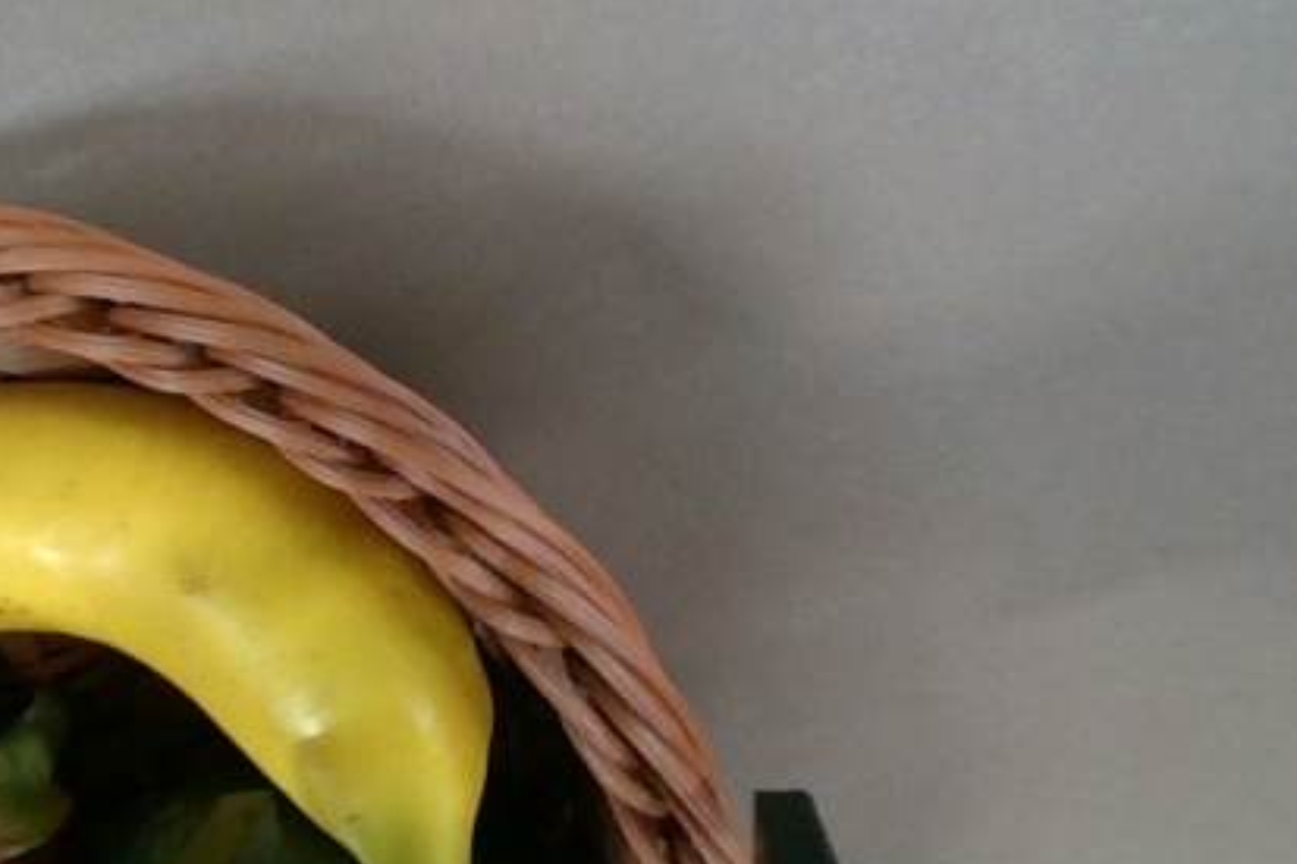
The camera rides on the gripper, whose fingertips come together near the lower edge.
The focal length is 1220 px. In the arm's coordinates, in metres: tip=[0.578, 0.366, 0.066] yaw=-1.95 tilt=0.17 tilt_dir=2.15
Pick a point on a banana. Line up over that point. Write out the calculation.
Banana: at (102, 513)
Going straight down, the gripper lands at: (539, 747)
Error right in the picture ≈ -0.056 m
Error up in the picture ≈ 0.043 m
Picture right, in the arm's axes = (cos(yaw), sin(yaw)) = (cos(-1.95), sin(-1.95)) = (-0.370, -0.929)
Picture up, in the arm's axes = (-sin(yaw), cos(yaw)) = (0.929, -0.370)
Move = error right × picture right + error up × picture up = -0.056 × (-0.370, -0.929) + 0.043 × (0.929, -0.370) = (0.061, 0.036) m
Goal = tip + move = (0.578, 0.366) + (0.061, 0.036) = (0.639, 0.402) m
Length of the move = √(0.061² + 0.036²) = 0.071 m
Lined up to begin with (within 0.02 m)? 0.071 ≥ 0.02, so no
